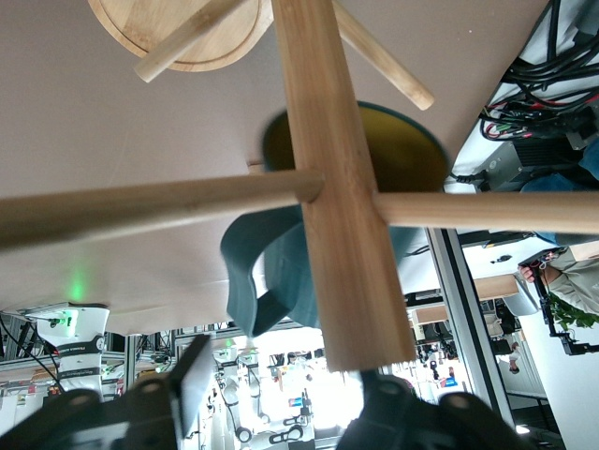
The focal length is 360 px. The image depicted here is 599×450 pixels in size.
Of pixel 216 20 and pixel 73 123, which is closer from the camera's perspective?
pixel 216 20

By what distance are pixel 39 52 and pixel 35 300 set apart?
932 mm

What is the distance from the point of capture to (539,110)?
0.470 m

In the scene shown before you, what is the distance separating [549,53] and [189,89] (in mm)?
397

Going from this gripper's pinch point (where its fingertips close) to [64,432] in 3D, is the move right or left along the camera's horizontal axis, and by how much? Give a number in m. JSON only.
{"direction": "left", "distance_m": 0.052}

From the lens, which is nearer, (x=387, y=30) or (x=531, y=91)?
(x=387, y=30)

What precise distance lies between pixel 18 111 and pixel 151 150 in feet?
0.451

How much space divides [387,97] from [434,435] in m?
0.403

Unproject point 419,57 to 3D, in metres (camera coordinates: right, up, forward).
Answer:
(0.125, 0.182, 0.384)

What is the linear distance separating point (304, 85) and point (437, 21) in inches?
11.82

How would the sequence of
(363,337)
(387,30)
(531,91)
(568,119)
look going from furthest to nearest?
1. (568,119)
2. (531,91)
3. (387,30)
4. (363,337)

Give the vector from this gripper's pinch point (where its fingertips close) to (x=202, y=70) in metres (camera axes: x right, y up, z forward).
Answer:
(-0.085, 0.213, 0.180)

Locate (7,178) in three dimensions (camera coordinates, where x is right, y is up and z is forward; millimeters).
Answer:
(-390, 67, 476)

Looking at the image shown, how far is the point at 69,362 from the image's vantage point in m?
1.064

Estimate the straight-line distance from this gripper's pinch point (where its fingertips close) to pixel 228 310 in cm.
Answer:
3.6

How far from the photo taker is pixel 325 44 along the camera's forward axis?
0.124m

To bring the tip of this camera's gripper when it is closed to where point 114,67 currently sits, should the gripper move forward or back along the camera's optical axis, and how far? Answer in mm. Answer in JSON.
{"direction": "forward", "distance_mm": 175}

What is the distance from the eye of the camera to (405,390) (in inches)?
4.41

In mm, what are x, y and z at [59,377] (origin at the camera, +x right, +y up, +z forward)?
(-706, -430, 1043)

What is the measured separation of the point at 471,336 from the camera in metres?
0.555

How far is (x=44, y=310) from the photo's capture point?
3.579 feet

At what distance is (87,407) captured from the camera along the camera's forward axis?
104mm

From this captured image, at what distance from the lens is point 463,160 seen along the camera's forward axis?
0.628m

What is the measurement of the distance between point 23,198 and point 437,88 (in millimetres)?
456

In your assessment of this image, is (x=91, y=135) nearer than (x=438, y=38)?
No

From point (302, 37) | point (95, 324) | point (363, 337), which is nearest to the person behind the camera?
point (363, 337)

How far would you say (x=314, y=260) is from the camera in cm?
10.7
